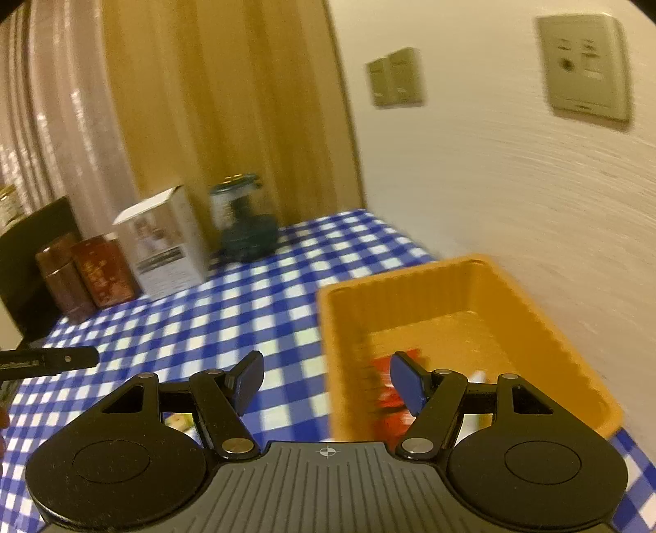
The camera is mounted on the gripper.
camera range to the surface at 340,423 ... 20.3 centimeters
the surface at 327,268 minus the surface at 344,299 depth ... 17.5 centimeters
estimated 3D distance, the surface at 340,423 to the surface at 344,299 ... 17.0 centimeters
far object the surface at 117,401 vs the surface at 158,124 ... The surface at 158,124
